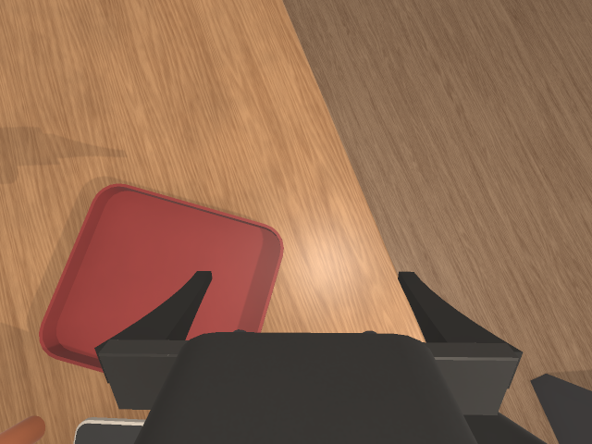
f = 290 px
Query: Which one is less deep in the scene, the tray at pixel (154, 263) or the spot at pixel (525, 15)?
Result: The tray at pixel (154, 263)
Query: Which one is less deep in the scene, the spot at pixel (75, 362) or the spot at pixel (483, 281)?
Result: The spot at pixel (75, 362)
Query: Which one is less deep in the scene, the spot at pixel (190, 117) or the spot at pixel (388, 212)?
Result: The spot at pixel (190, 117)
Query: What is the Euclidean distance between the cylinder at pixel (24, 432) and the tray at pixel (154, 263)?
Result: 0.169 m
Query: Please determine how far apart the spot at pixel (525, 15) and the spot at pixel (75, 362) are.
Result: 1.980 m
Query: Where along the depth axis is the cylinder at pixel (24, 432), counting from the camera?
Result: 0.246 m
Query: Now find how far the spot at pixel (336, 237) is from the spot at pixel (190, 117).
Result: 0.207 m
